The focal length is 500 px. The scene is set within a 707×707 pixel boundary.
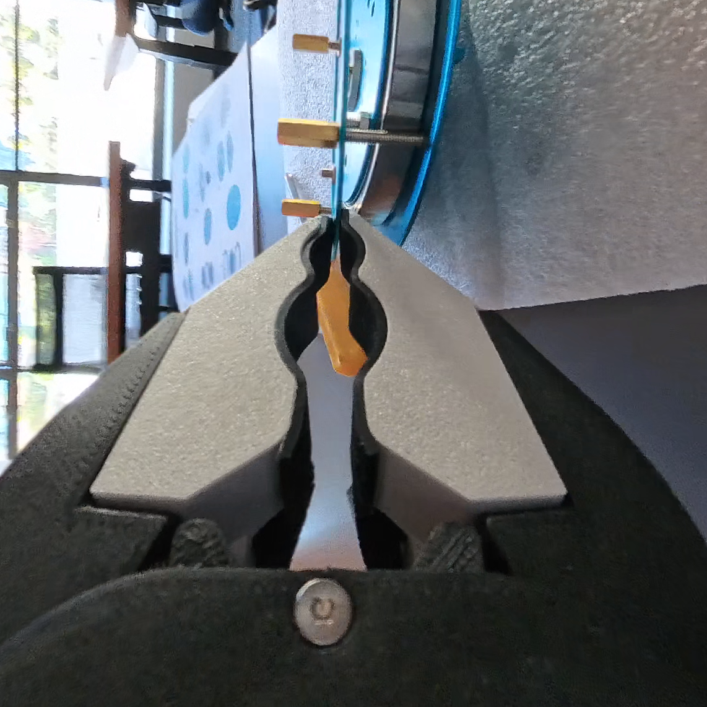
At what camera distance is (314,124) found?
0.377ft

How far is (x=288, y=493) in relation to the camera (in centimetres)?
8.1

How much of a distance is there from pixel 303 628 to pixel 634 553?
0.128 feet

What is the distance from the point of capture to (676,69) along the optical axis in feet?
0.327

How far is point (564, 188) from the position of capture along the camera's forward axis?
0.421 feet

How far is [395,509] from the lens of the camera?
7.8cm

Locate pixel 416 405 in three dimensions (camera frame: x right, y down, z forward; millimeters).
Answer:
(10, 7, 80)

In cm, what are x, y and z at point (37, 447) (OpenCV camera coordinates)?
(-4.5, 1.2, 7.3)

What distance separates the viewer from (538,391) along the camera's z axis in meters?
0.082

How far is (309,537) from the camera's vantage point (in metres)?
0.310

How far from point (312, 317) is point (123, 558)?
0.192 feet

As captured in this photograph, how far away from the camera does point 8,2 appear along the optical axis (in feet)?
8.462

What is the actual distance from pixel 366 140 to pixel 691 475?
10.4cm

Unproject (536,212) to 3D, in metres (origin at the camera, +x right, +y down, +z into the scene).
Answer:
(0.052, -0.041, 0.138)

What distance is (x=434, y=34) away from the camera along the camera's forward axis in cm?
11.2
